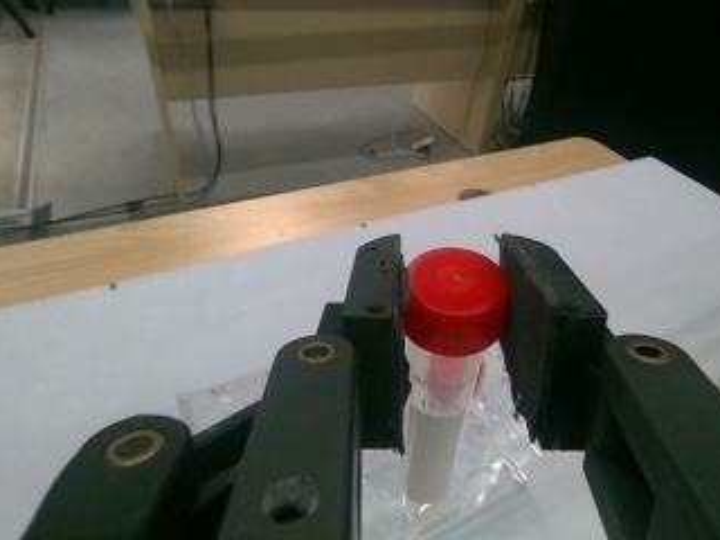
measured depth of the red-capped plastic tube at column 451, row 338 ... 10 centimeters
depth at the spot at pixel column 3, row 113 ... 205 centimeters
measured distance the red-capped plastic tube at column 451, row 338 to the spot at pixel column 59, row 192 ... 185 centimeters
deeper object, the spot at pixel column 667, row 115 vs the spot at pixel column 219, row 57 ... the spot at pixel column 219, row 57
depth offset the spot at pixel column 403, row 160 relative to the spot at pixel column 169, row 253 ... 151 centimeters
which farther the spot at pixel column 59, row 192 vs the spot at pixel column 678, row 475 ... the spot at pixel column 59, row 192
